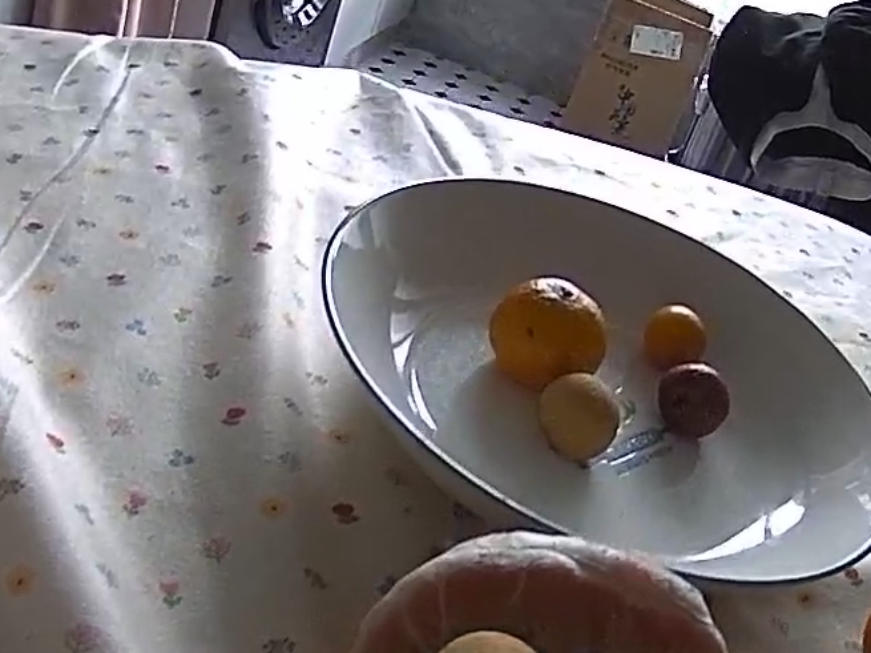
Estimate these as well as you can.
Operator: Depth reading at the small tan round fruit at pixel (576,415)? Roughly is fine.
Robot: The z-distance from the camera to the small tan round fruit at pixel (576,415) is 319 mm.
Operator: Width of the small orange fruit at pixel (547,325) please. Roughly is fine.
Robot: The span of the small orange fruit at pixel (547,325) from edge to edge is 39 mm.
